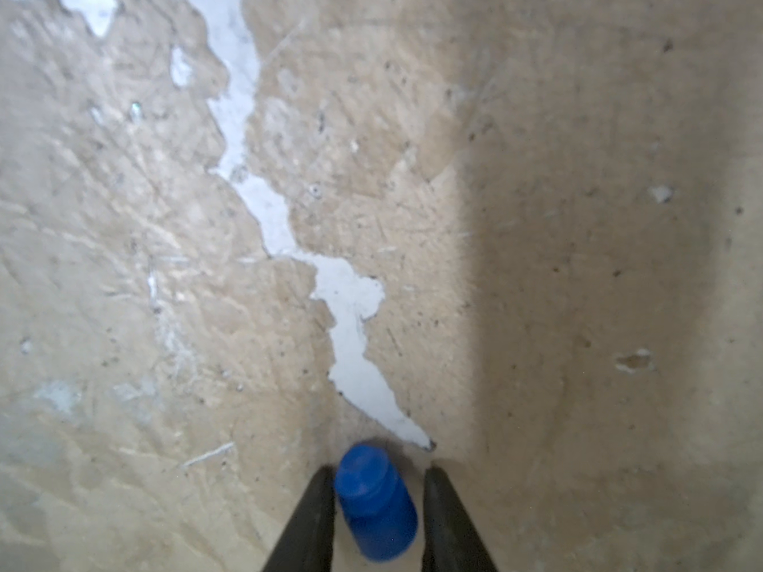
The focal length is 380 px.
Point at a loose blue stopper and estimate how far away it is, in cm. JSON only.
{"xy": [376, 507], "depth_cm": 8.3}
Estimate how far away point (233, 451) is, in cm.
9.0
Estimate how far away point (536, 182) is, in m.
0.075
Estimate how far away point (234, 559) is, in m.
0.103
